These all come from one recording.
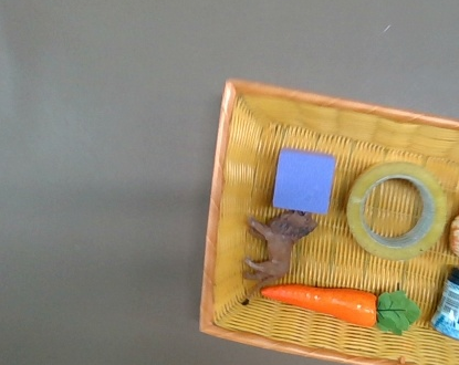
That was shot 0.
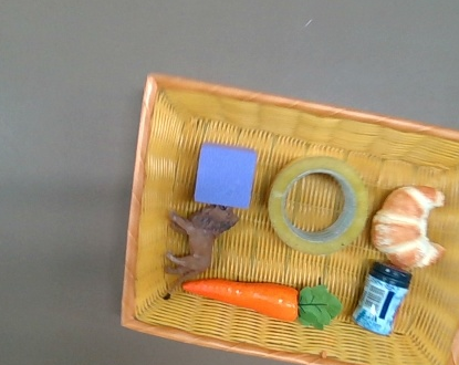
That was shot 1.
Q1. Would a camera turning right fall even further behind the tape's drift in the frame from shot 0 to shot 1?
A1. yes

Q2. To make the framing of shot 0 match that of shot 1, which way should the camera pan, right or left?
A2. right

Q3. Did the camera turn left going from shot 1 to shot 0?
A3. yes

